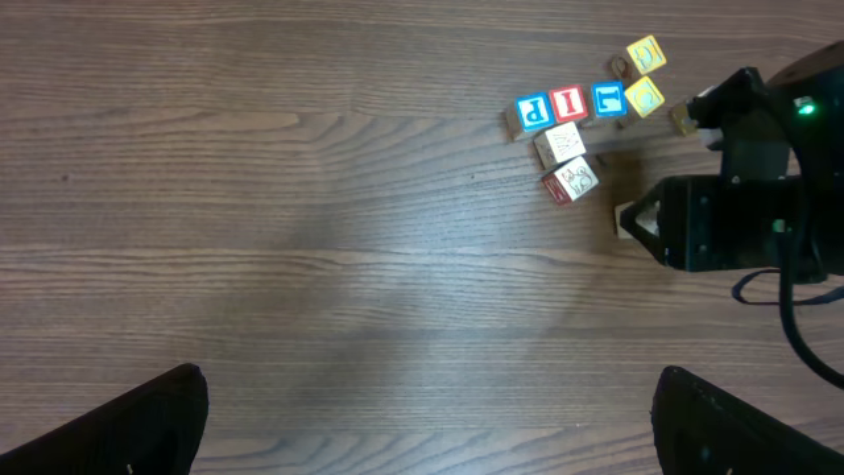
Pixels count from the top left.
Q1. If the robot grabbed at the view's centre and missed the yellow cube seen at x=646, y=53, on which side of the yellow cube seen at x=646, y=53 did that attempt land, left or right?
A1. left

Q2. Poking the block seen at x=558, y=143 so it moves away from the image's vertical centre line: left or right side?
A2. left

Q3. A graduated filter darkens the photo progressively toward its bottom edge. Which of the yellow cube seen at x=646, y=53 or the block seen at x=558, y=143 gets darkened more?
A3. the block

Q4. Was the camera aimed too far right to have the block seen at x=558, y=143 centred?
A4. no

Q5. Suppose two grippers wait at opposite side edges of the image. Which one, right or left, has the longer reach to the yellow cube seen at x=646, y=53?
A5. left

